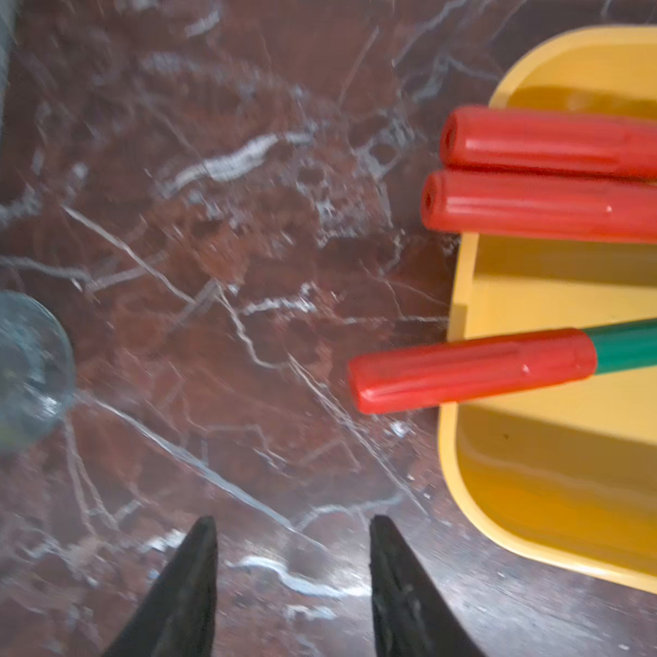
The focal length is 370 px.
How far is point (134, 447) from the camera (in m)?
0.296
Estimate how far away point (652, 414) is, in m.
0.231
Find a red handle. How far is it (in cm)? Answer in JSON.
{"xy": [418, 377], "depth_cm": 16.0}
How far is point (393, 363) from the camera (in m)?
0.162
